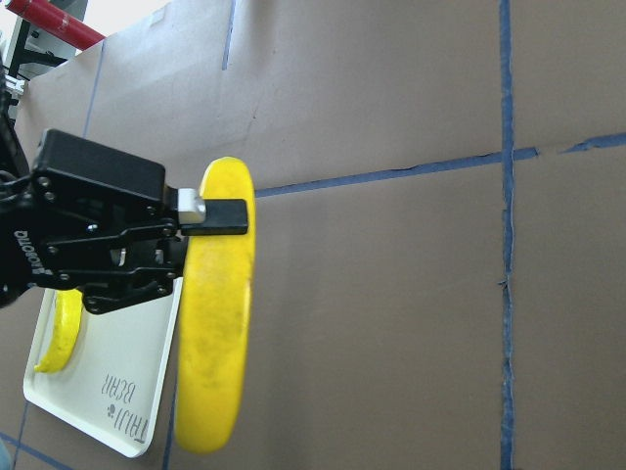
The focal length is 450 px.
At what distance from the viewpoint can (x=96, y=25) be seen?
116.0 cm

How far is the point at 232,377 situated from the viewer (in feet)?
0.887

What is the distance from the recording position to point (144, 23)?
0.865m

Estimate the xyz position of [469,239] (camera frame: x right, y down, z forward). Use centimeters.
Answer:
(13.7, 0.5, 40.0)

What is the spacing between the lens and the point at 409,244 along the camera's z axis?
43.2 centimetres

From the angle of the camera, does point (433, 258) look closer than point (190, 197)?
No

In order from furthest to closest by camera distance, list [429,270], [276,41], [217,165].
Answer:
[276,41]
[429,270]
[217,165]

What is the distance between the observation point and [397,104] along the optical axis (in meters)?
0.477

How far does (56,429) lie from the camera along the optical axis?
0.719 m

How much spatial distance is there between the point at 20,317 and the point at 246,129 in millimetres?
640

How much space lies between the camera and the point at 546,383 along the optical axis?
34.0cm

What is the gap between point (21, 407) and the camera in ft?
2.637

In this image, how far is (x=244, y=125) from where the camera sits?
61.8cm

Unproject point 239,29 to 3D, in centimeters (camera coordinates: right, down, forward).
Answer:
(-11.2, -30.4, 67.5)

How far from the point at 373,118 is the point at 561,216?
0.715 feet

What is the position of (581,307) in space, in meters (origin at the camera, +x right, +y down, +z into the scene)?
(0.200, 0.056, 0.337)

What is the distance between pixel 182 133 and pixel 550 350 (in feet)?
1.900

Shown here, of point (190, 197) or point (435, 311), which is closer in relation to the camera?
point (190, 197)

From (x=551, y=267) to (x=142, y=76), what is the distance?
74.7cm

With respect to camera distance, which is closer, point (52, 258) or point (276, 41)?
point (52, 258)

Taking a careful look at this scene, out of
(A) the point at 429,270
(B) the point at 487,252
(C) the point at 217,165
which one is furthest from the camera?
(A) the point at 429,270

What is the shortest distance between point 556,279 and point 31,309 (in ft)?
2.950

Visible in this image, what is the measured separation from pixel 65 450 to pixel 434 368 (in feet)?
2.001
